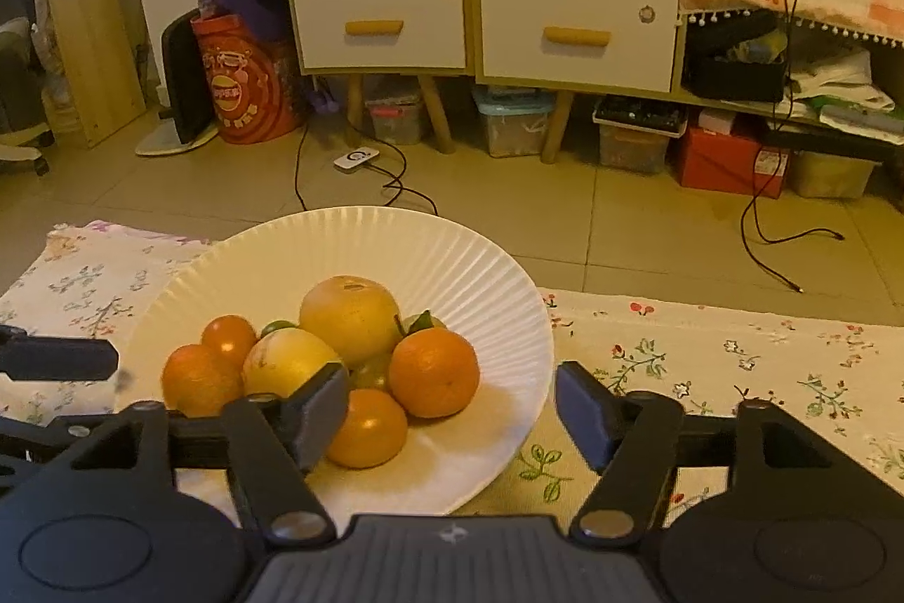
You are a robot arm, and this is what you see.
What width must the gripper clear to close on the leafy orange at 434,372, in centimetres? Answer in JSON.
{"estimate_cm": 3.9}
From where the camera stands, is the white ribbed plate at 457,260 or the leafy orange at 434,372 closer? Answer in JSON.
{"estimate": "leafy orange"}
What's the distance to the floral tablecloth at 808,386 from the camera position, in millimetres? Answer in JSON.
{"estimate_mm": 229}
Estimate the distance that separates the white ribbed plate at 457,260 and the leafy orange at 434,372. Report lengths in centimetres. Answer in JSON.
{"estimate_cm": 9.3}
